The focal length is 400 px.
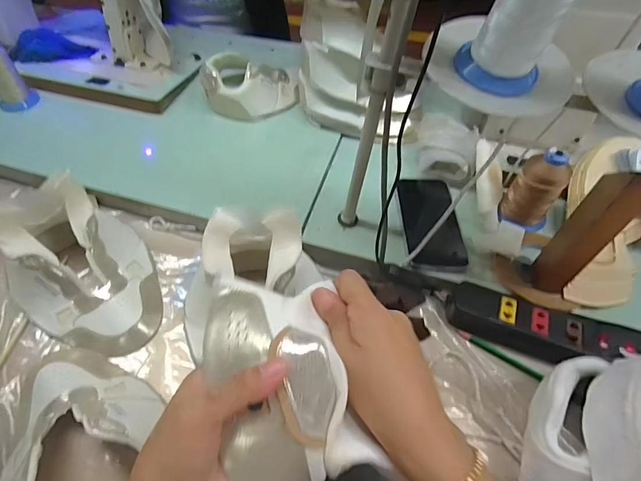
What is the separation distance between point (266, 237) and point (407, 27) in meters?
0.26

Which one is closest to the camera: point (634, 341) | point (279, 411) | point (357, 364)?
point (279, 411)

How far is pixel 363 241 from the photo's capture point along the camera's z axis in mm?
544

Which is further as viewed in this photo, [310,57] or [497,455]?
[310,57]

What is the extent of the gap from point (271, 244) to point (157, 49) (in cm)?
60.0

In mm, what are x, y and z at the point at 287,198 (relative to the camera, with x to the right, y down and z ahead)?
(-52, -64, 608)

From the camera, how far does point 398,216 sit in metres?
0.58

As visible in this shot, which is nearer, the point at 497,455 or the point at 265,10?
the point at 497,455

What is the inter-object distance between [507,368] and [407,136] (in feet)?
1.23

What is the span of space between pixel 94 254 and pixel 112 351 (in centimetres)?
12.3

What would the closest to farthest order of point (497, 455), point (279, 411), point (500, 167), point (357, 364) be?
1. point (279, 411)
2. point (357, 364)
3. point (497, 455)
4. point (500, 167)

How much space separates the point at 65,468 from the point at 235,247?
0.942ft

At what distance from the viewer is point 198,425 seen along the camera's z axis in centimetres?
20.7

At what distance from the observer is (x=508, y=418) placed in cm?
45.1

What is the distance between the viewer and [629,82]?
14.72 inches

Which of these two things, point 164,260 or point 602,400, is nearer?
point 602,400

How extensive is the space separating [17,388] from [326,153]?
1.754 ft

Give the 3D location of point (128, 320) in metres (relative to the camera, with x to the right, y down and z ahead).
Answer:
(-0.239, 0.099, 0.471)

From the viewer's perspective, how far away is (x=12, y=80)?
66.8cm

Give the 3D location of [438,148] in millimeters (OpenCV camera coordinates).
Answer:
(175, -139, 619)

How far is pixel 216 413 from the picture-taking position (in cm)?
21.1

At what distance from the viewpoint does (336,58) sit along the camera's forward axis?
2.048 feet

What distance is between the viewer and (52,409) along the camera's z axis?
1.292 feet
